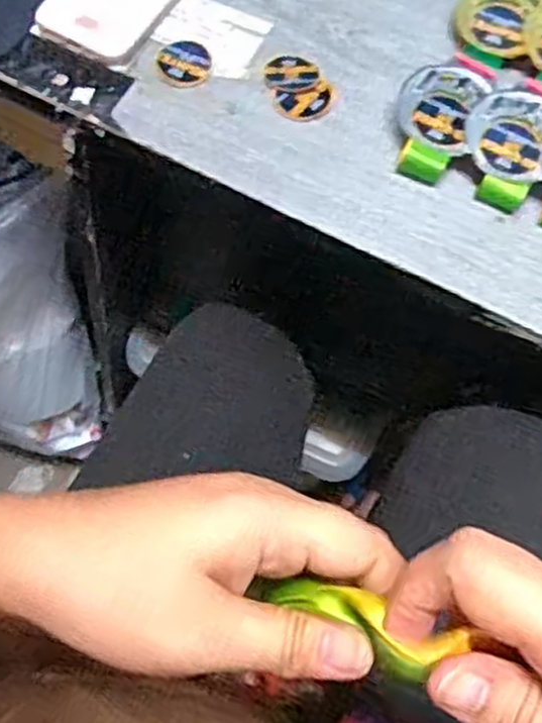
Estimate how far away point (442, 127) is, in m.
0.477
